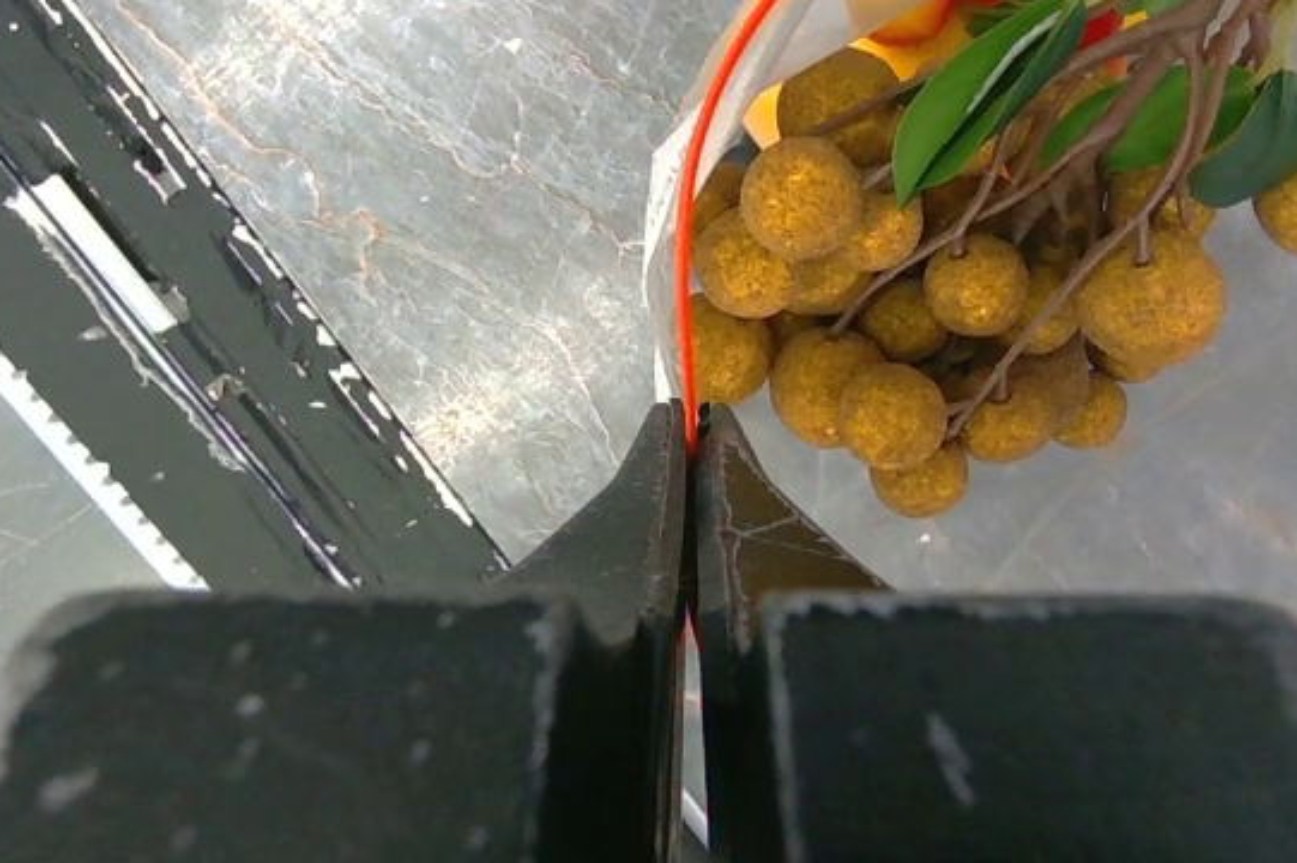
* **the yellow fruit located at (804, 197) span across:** 2 centimetres
